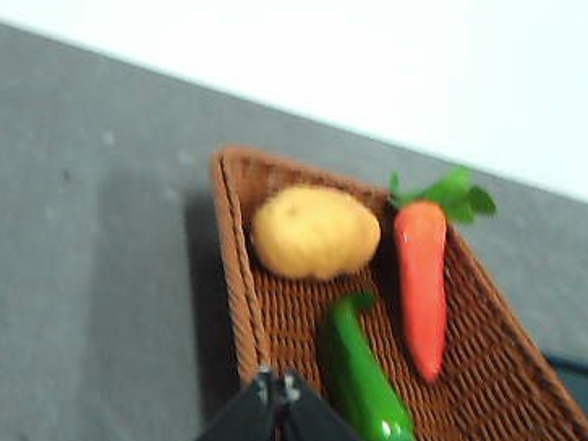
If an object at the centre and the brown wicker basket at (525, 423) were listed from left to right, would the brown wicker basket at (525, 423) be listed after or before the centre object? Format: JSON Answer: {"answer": "after"}
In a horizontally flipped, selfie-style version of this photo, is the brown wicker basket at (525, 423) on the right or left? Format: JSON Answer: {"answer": "left"}
